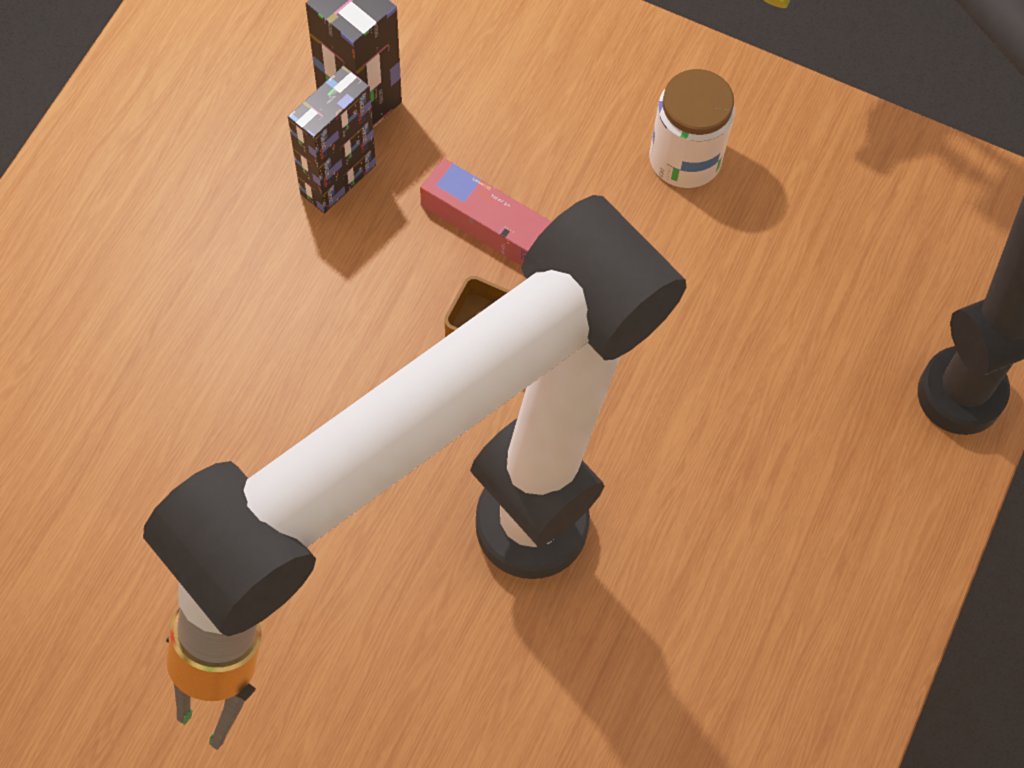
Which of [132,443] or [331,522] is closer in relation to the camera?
[331,522]

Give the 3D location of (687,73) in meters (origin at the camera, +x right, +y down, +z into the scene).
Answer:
(0.191, -0.338, 1.960)

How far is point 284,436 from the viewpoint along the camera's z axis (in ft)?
6.287

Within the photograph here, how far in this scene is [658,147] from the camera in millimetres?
2006

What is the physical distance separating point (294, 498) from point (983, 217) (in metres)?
1.031

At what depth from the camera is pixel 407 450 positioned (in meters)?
1.362

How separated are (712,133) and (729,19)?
1107mm

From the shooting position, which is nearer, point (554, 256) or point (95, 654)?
point (554, 256)

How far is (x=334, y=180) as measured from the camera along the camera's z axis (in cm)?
198.5

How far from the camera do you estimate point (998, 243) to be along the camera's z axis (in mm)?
2033

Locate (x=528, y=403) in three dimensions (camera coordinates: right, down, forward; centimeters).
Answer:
(1.5, 1.7, 159.4)

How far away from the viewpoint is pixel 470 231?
2010mm

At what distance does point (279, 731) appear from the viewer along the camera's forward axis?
179.1cm

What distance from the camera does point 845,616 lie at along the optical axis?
1.855 m

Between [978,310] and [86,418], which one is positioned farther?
[86,418]

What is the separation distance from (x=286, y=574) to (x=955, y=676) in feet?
4.871

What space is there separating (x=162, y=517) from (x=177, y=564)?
0.120 feet
